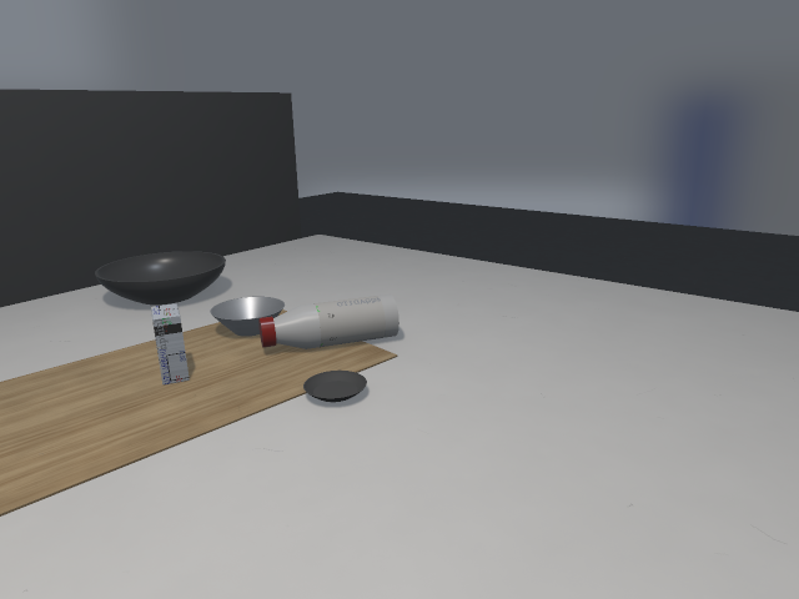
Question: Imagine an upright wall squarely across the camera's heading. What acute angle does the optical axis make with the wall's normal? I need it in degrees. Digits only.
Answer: 18

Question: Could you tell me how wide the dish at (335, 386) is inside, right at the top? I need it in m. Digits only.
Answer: 0.05

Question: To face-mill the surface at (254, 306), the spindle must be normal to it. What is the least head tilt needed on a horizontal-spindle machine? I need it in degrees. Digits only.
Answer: 40

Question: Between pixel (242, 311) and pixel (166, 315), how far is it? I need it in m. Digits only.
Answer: 0.16

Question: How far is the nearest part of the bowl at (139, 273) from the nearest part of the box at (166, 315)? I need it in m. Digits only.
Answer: 0.18

